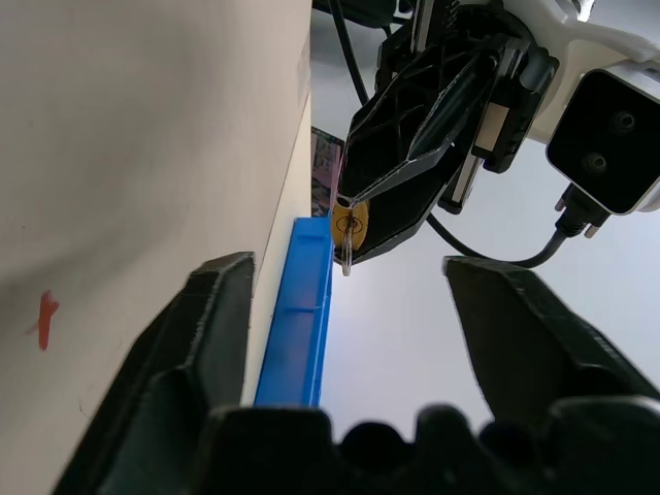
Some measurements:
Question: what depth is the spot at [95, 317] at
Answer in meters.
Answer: approx. 0.124 meters

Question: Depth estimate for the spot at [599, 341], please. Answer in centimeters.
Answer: approx. 6.4 centimeters

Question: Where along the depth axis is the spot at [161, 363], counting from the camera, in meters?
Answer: approx. 0.063 meters

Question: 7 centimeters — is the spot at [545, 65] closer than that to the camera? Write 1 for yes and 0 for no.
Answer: 0

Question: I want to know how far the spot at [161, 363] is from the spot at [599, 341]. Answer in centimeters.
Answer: approx. 6.9 centimeters

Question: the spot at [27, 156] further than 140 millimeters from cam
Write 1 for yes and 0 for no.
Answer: 0

